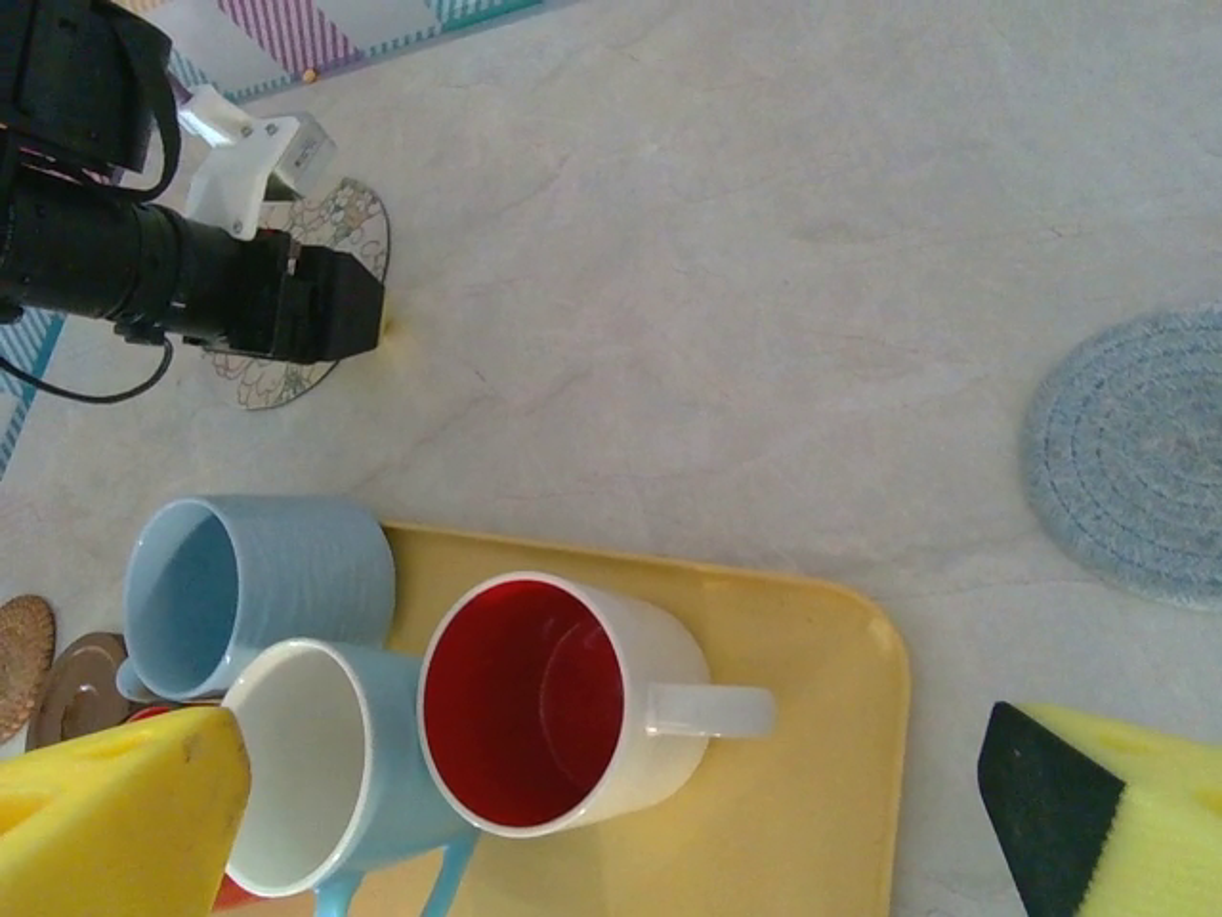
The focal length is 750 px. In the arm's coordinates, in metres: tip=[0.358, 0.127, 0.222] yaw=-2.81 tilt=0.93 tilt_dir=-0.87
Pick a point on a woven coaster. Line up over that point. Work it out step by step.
Woven coaster: at (1127, 461)
Spot straight below the gripper: (871, 755)
Offset right in the image ≈ 0.098 m
Offset up in the image ≈ 0.092 m
Image right, in the arm's axes = (cos(yaw), sin(yaw)) = (cos(-2.81), sin(-2.81)) = (-0.946, -0.326)
Image up, in the arm's axes = (-sin(yaw), cos(yaw)) = (0.326, -0.946)
Move = offset right × image right + offset up × image up = 0.098 × (-0.946, -0.326) + 0.092 × (0.326, -0.946) = (-0.063, -0.119) m
Goal = tip + move = (0.358, 0.127) + (-0.063, -0.119) = (0.295, 0.008) m
Distance to move = √((-0.063)² + (-0.119)²) = 0.135 m
Lined up already (within 0.02 m)? 0.135 ≥ 0.02, so no
